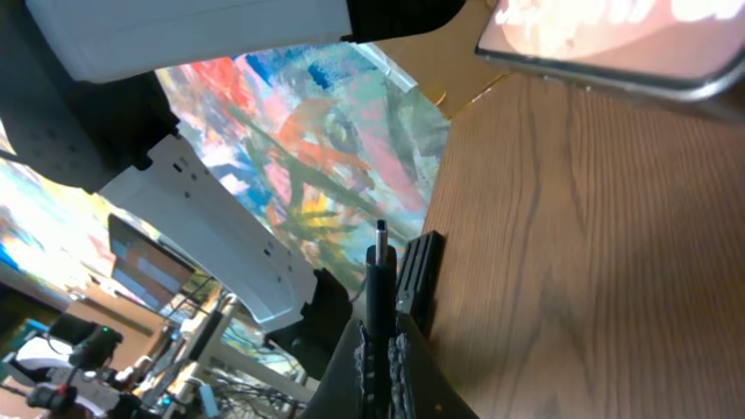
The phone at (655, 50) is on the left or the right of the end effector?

right

